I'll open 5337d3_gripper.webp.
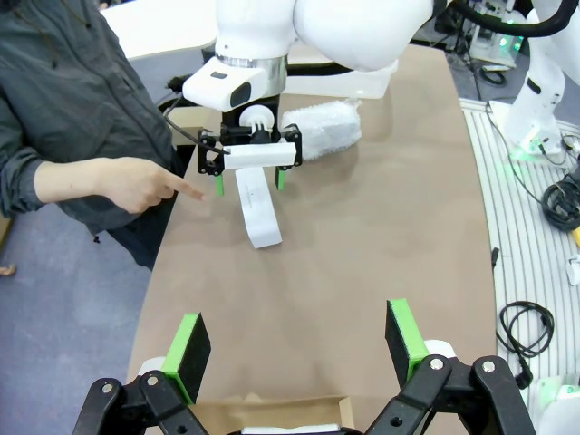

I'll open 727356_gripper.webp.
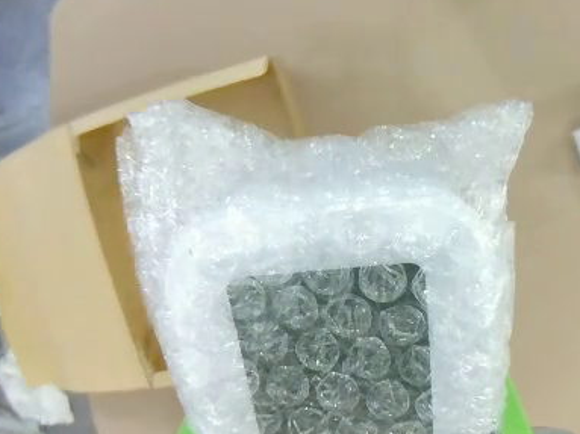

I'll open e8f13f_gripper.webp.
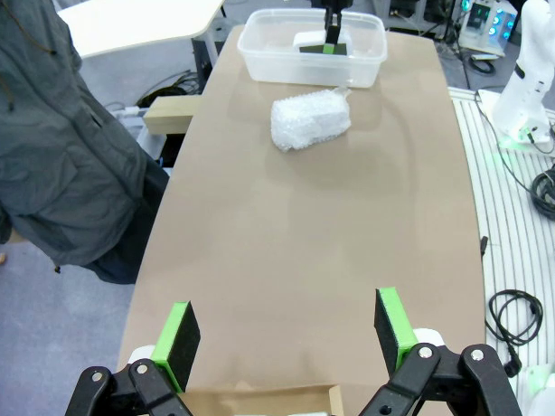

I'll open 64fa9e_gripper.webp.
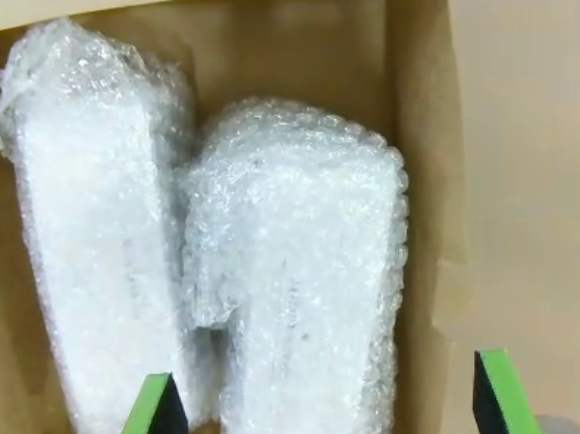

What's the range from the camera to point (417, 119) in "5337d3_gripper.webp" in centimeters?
Approx. 68.1 cm
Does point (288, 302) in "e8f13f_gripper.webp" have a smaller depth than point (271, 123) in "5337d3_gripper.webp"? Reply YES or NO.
NO
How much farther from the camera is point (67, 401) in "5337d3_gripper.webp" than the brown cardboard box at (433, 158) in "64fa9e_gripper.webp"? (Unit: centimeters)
104.6 cm
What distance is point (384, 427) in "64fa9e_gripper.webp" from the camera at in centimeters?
Approx. 20.8 cm
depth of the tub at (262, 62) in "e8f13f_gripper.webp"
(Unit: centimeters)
Approx. 67.4 cm
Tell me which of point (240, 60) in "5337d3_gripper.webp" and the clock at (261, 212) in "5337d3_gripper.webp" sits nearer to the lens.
Point (240, 60) in "5337d3_gripper.webp"
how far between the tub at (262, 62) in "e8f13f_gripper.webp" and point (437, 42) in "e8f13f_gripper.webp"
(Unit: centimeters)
Approx. 231.9 cm
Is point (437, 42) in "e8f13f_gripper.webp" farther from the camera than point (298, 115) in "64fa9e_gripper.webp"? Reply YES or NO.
YES
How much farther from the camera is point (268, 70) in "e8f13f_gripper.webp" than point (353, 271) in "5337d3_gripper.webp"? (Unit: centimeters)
17.0 cm
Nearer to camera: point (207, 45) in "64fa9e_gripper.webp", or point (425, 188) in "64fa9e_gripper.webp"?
Point (425, 188) in "64fa9e_gripper.webp"
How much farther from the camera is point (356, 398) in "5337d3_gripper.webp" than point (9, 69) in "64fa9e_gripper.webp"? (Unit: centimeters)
27.2 cm
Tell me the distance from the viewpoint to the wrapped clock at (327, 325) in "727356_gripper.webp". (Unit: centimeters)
Approx. 10.3 cm
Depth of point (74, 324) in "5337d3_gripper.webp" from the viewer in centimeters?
Approx. 143.2 cm
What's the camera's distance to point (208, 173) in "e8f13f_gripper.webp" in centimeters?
Approx. 62.8 cm
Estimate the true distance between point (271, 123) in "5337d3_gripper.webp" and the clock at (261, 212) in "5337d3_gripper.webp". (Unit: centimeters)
Approx. 17.6 cm
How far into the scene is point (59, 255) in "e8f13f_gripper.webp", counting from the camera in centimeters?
Approx. 61.4 cm
